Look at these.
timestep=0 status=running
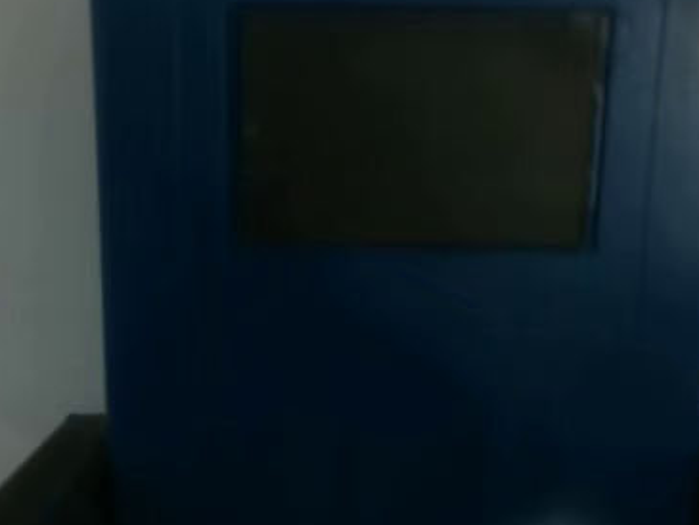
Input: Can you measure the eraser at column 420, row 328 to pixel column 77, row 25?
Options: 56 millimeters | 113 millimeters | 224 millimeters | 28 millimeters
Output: 56 millimeters
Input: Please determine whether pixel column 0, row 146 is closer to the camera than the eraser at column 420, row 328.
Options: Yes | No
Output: No
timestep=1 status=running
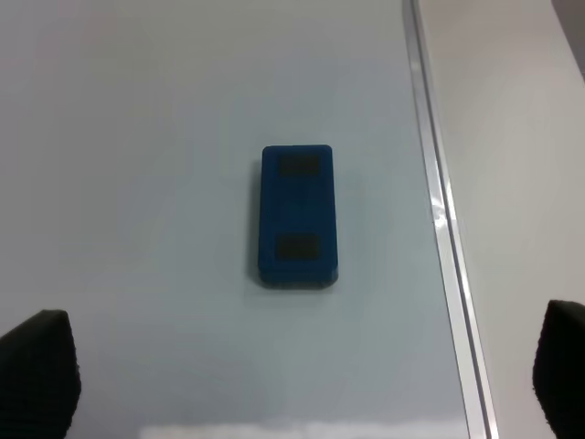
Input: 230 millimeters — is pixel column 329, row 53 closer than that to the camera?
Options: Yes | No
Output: No
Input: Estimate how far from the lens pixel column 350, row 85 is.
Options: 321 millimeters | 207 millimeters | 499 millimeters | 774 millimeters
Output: 499 millimeters
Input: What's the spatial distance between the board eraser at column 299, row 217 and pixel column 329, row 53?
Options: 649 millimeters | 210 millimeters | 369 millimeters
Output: 210 millimeters
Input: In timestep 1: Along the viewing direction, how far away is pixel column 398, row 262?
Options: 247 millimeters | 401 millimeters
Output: 401 millimeters
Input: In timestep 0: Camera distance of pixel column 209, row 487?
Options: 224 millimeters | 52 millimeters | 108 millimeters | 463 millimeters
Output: 108 millimeters
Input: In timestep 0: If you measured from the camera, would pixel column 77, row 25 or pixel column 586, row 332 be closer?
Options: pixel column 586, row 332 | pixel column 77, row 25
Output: pixel column 586, row 332
